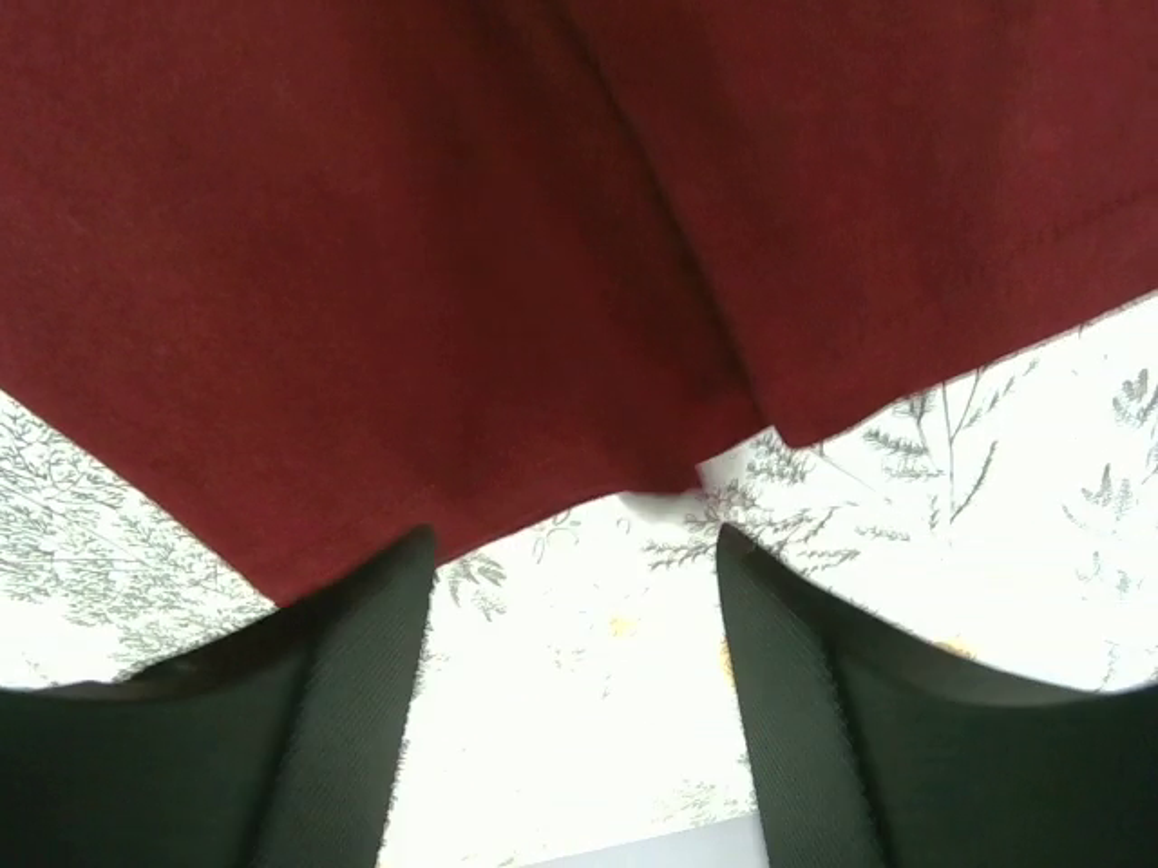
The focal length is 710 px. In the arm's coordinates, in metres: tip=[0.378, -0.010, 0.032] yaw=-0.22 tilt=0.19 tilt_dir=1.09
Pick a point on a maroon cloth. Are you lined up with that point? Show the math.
Maroon cloth: at (364, 270)
Spot straight below the gripper: (570, 475)
Gap right in the image ≈ -0.037 m
Gap up in the image ≈ 0.052 m
Image right, in the arm's axes = (cos(yaw), sin(yaw)) = (cos(-0.22), sin(-0.22)) = (0.976, -0.218)
Image up, in the arm's axes = (-sin(yaw), cos(yaw)) = (0.218, 0.976)
Move = gap right × image right + gap up × image up = -0.037 × (0.976, -0.218) + 0.052 × (0.218, 0.976) = (-0.025, 0.059) m
Target = tip + move = (0.378, -0.010) + (-0.025, 0.059) = (0.353, 0.049) m
Length of the move = √((-0.025)² + 0.059²) = 0.064 m
Lined up (within 0.02 m)? 0.064 ≥ 0.02, so no
